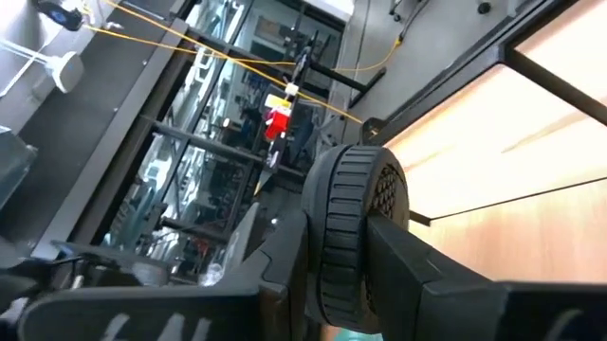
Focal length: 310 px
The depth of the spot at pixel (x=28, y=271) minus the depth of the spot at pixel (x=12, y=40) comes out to -2.54 metres.
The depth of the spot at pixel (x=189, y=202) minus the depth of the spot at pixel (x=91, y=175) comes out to 0.65 metres.
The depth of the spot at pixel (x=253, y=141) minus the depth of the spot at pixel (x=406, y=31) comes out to 0.88 metres.
